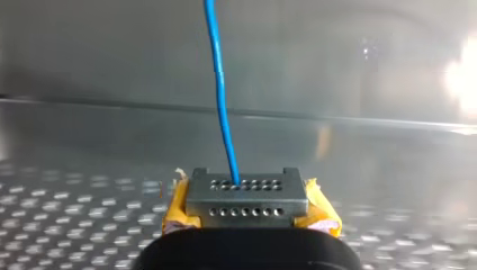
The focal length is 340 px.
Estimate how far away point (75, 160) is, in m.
0.243
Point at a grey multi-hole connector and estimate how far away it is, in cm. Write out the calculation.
Position in the image: (262, 203)
Opposite edges: (187, 197), (306, 197)
Apparent span = 306 - 187 = 119 px
Physical span ≈ 3.9 cm
Distance from the camera = focal length · physical span / apparent span = 340 · 3.9 / 119 = 11.1 cm
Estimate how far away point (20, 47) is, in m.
0.230
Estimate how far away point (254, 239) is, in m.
0.082
